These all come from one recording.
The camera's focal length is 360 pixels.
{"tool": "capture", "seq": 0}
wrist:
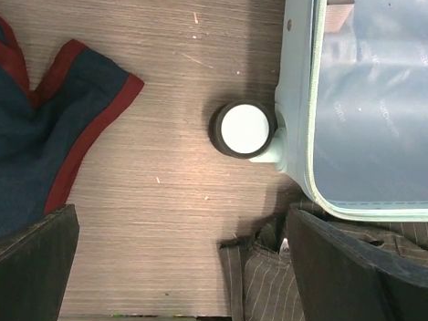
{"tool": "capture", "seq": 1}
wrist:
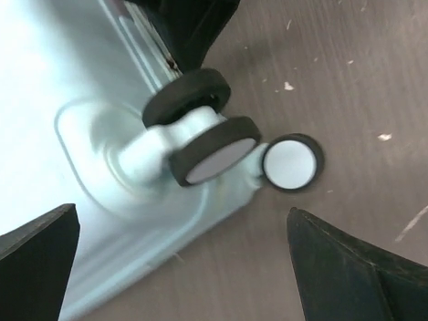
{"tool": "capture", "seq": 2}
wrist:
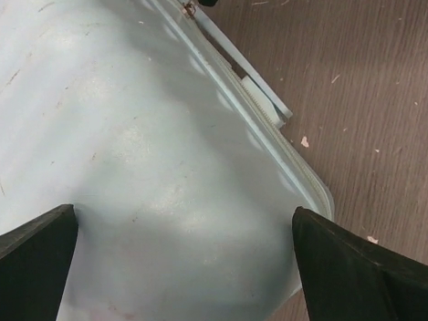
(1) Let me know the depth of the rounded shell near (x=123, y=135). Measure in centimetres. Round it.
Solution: 15
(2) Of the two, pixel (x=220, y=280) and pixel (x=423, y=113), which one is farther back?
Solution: pixel (x=423, y=113)
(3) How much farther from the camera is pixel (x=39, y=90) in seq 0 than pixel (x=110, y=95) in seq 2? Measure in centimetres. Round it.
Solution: 18
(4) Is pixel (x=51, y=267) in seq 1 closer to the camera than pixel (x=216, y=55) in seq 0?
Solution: Yes
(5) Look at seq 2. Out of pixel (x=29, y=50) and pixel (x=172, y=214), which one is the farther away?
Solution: pixel (x=29, y=50)
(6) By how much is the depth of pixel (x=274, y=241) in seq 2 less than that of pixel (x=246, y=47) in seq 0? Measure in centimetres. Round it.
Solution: 22
